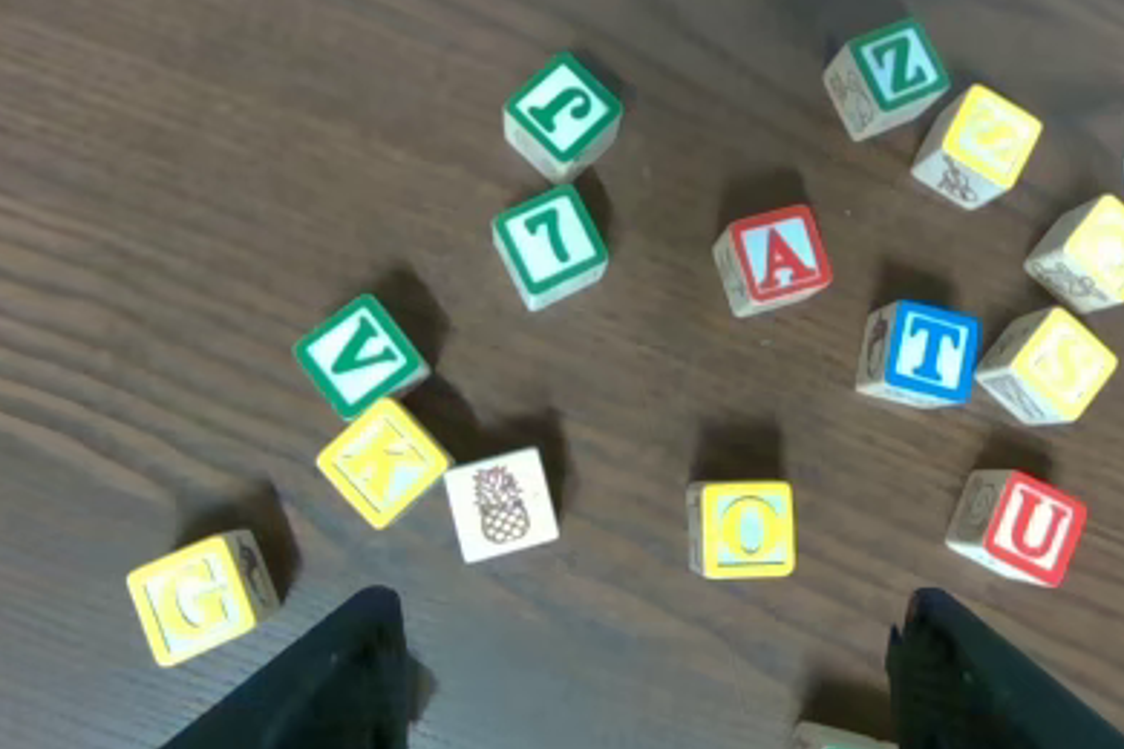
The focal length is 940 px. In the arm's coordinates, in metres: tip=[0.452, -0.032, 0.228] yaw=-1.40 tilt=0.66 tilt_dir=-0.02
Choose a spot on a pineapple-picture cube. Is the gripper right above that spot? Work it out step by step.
Pineapple-picture cube: pixel (500, 494)
Spot straight below the gripper: (544, 543)
Error right in the image ≈ -0.014 m
Error up in the image ≈ 0.016 m
Image right, in the arm's axes = (cos(yaw), sin(yaw)) = (cos(-1.40), sin(-1.40)) = (0.170, -0.985)
Image up, in the arm's axes = (-sin(yaw), cos(yaw)) = (0.985, 0.170)
Move = error right · image right + error up · image up = -0.014 · (0.170, -0.985) + 0.016 · (0.985, 0.170) = (0.013, 0.017) m
New position = tip + move = (0.452, -0.032) + (0.013, 0.017) = (0.465, -0.015) m
Length of the move = √(0.013² + 0.017²) = 0.021 m
Lined up (within 0.02 m)? 0.021 ≥ 0.02, so no
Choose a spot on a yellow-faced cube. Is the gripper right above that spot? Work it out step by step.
Yellow-faced cube: pixel (384, 465)
Spot straight below the gripper: (544, 543)
Error right in the image ≈ -0.050 m
Error up in the image ≈ 0.024 m
Image right, in the arm's axes = (cos(yaw), sin(yaw)) = (cos(-1.40), sin(-1.40)) = (0.170, -0.985)
Image up, in the arm's axes = (-sin(yaw), cos(yaw)) = (0.985, 0.170)
Move = error right · image right + error up · image up = -0.050 · (0.170, -0.985) + 0.024 · (0.985, 0.170) = (0.015, 0.053) m
New position = tip + move = (0.452, -0.032) + (0.015, 0.053) = (0.467, 0.021) m
Length of the move = √(0.015² + 0.053²) = 0.055 m
Lined up (within 0.02 m)? 0.055 ≥ 0.02, so no
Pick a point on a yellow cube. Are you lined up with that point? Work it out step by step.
Yellow cube: pixel (1093, 257)
Spot straight below the gripper: (544, 543)
Error right in the image ≈ 0.192 m
Error up in the image ≈ 0.100 m
Image right, in the arm's axes = (cos(yaw), sin(yaw)) = (cos(-1.40), sin(-1.40)) = (0.170, -0.985)
Image up, in the arm's axes = (-sin(yaw), cos(yaw)) = (0.985, 0.170)
Move = error right · image right + error up · image up = 0.192 · (0.170, -0.985) + 0.100 · (0.985, 0.170) = (0.131, -0.172) m
New position = tip + move = (0.452, -0.032) + (0.131, -0.172) = (0.583, -0.204) m
Length of the move = √(0.131² + (-0.172)²) = 0.216 m
Lined up (within 0.02 m)? 0.216 ≥ 0.02, so no
